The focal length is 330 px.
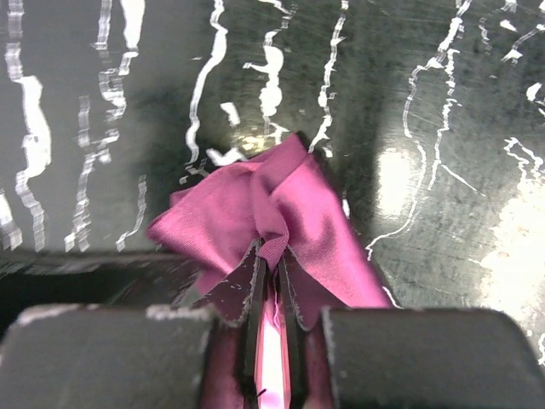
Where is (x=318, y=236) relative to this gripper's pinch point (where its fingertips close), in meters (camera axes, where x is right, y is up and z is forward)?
(0.021, 0.007, 0.000)

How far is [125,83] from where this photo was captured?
0.524 feet

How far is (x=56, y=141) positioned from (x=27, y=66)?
39 millimetres

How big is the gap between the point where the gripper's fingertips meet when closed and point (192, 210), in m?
0.043

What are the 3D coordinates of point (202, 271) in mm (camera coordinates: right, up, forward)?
(-36, -31, 161)

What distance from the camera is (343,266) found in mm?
151

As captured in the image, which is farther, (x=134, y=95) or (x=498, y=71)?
(x=134, y=95)

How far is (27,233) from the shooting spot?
0.196 meters

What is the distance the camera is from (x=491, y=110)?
13.2cm

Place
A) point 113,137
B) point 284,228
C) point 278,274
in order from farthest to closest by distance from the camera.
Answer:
1. point 113,137
2. point 284,228
3. point 278,274

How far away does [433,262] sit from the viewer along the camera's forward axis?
0.153 meters

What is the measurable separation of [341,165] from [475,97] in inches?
2.33

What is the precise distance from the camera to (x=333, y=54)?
0.454ft

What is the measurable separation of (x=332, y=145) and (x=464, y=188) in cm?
5.9

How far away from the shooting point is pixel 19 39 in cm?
16.5

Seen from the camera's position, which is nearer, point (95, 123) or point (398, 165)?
point (398, 165)

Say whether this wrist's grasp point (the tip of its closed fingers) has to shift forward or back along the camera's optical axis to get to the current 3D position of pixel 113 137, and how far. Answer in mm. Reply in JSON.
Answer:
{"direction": "forward", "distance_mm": 19}

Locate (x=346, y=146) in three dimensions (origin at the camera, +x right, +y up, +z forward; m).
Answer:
(0.031, 0.027, 0.147)

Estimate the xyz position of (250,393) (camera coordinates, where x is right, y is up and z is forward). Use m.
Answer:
(-0.006, -0.041, 0.073)

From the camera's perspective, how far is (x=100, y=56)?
15.9 centimetres

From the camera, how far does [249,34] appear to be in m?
0.143

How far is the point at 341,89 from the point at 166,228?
102mm

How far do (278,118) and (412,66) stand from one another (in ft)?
0.194

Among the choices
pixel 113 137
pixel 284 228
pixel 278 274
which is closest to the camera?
pixel 278 274

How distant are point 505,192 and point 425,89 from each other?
0.055m

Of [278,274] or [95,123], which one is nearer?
[278,274]

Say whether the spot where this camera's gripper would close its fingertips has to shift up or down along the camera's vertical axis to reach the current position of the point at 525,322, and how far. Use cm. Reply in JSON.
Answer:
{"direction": "down", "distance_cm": 3.3}
